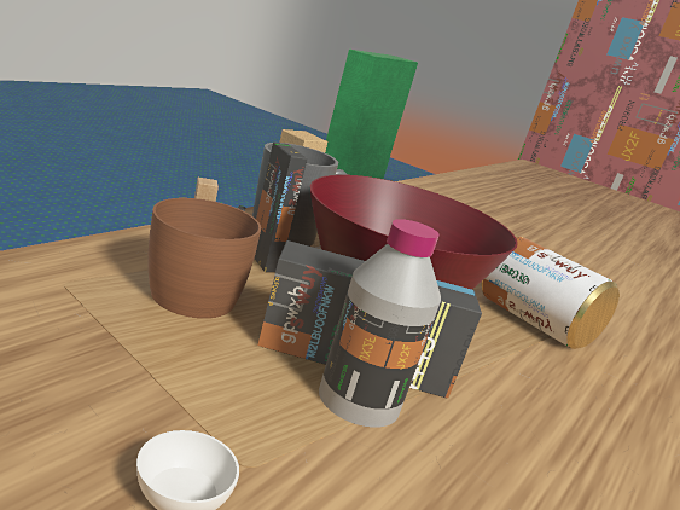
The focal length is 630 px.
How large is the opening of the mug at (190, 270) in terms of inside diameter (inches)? 3.3
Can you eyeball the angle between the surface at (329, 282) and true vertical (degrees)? 0
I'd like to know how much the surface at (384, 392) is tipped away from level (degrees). 90
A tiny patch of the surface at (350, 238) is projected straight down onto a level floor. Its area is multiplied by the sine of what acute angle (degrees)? 23
